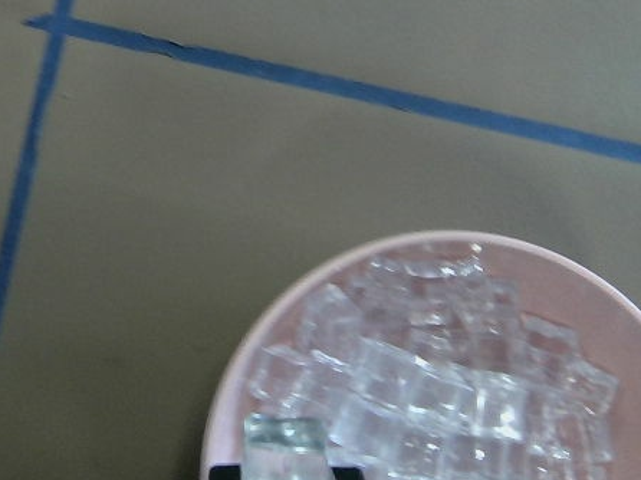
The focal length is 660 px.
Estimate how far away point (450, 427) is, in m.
0.298
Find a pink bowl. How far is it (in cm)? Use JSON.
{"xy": [621, 342], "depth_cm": 28.1}
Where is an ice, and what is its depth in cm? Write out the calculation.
Location: (286, 462)
Opposite edges: (243, 454), (325, 454)
Size in pixels = 325 - 243 = 82 px
Real size ~ 1.9 cm
Distance from the camera = focal length * real size / size in pixels = 660 * 1.9 / 82 = 15.3 cm
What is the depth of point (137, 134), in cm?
36.4
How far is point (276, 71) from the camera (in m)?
0.363
